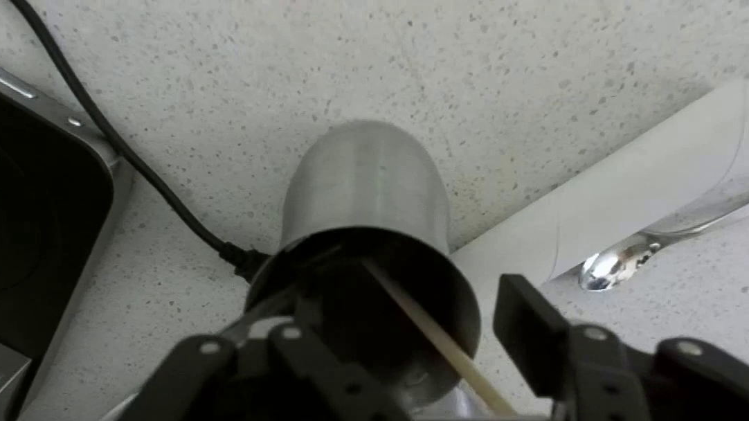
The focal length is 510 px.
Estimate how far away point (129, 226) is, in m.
0.35
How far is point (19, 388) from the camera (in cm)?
36.8
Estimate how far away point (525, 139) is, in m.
0.29
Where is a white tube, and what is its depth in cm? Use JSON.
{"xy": [638, 179], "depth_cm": 26.5}
